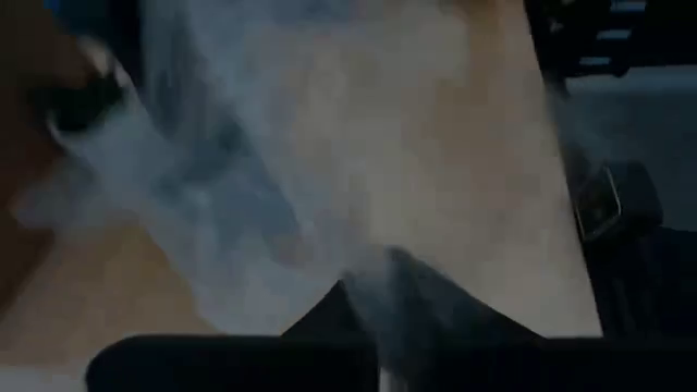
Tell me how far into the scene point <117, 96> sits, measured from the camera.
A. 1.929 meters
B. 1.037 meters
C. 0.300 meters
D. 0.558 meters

C

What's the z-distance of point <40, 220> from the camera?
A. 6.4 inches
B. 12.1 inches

B

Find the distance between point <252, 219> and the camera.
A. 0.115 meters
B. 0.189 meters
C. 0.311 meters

C

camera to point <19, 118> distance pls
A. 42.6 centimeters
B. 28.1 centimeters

B

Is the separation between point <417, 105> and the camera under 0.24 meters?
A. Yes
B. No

B

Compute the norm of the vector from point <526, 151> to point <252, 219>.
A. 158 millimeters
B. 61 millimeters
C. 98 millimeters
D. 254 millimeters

D

